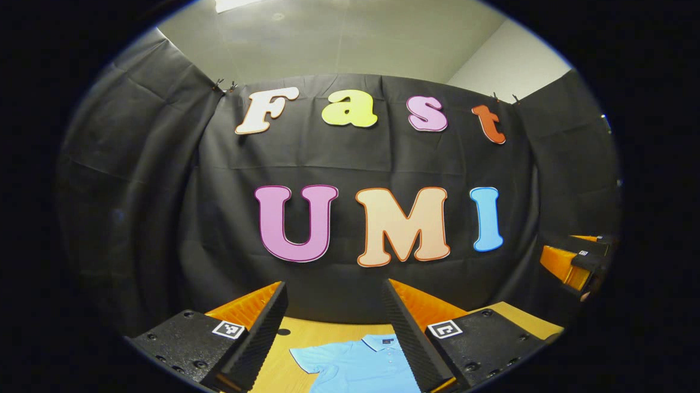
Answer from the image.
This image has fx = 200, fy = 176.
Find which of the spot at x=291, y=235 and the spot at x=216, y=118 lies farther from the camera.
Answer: the spot at x=216, y=118
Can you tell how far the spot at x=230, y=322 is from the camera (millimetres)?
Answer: approx. 63 millimetres
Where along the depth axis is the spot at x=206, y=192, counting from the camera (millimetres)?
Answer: approx. 651 millimetres
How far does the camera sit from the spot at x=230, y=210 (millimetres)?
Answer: approx. 631 millimetres
